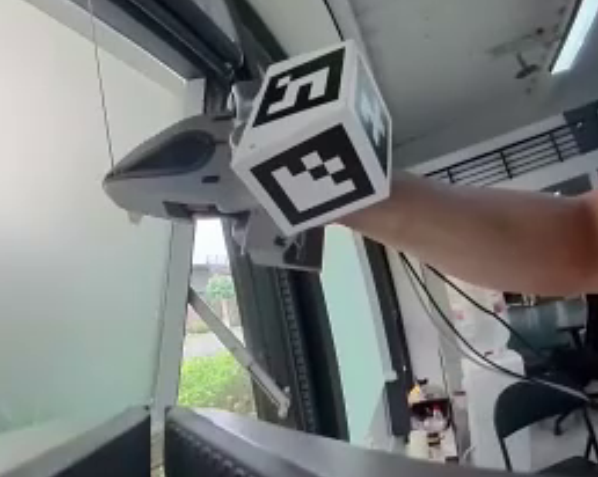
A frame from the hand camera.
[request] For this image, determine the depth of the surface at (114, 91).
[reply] approx. 523 mm
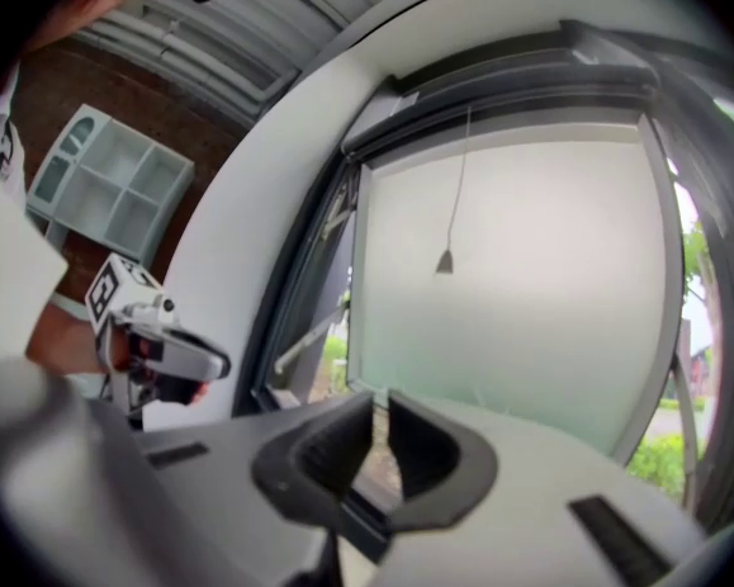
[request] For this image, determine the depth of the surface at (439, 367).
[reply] approx. 444 mm
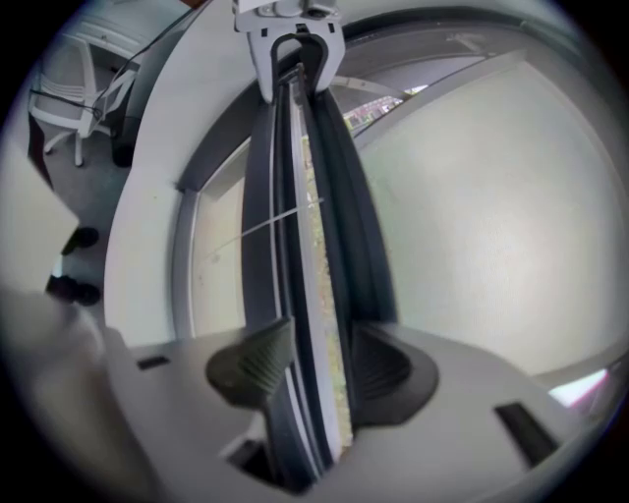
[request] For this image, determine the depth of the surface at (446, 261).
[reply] approx. 277 mm
